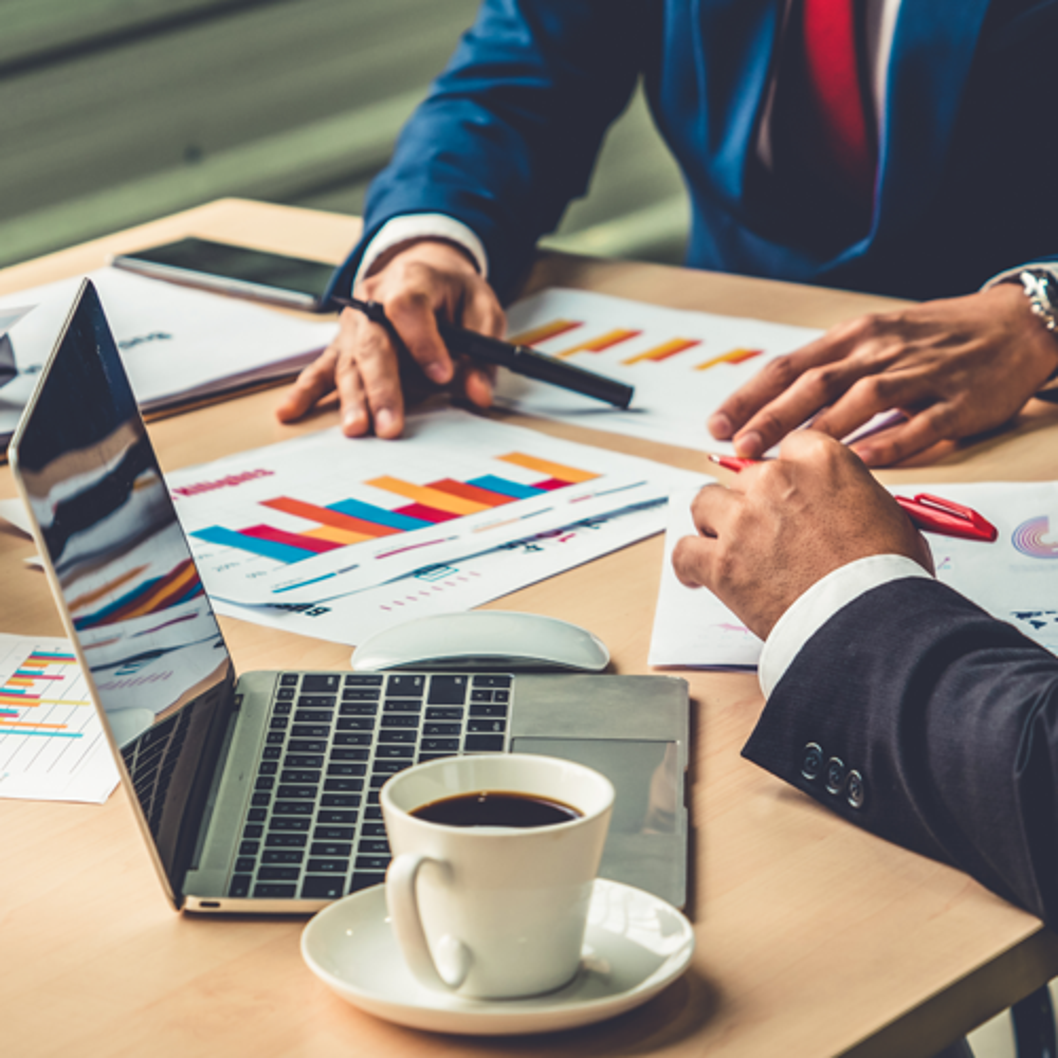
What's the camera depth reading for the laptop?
72.9 centimeters
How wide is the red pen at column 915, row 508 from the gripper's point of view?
1.3 centimeters
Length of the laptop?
29.7 centimeters
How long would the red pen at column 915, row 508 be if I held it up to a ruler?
13.1 centimeters
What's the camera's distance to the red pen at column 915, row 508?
82.8 centimeters
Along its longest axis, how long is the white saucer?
12.6 centimeters
